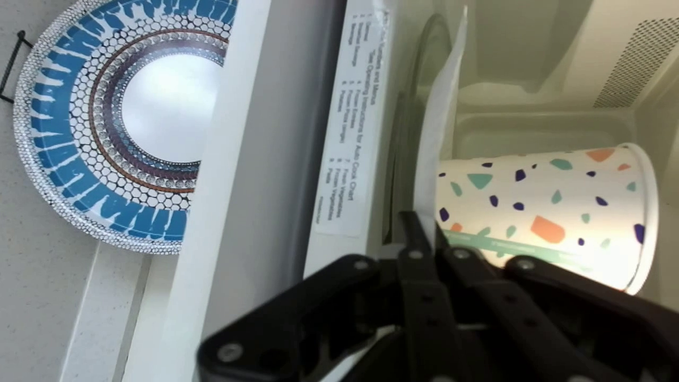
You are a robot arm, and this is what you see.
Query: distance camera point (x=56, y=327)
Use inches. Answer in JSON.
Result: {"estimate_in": 23.8}
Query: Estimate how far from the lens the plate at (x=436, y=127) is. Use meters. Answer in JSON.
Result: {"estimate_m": 0.163}
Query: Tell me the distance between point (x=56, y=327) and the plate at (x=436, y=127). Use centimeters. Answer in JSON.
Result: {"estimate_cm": 69.6}
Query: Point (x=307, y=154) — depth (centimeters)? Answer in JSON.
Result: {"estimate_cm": 22.8}
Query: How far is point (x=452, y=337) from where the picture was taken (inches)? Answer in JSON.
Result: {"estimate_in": 3.2}
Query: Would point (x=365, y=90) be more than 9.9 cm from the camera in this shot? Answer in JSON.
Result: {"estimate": true}
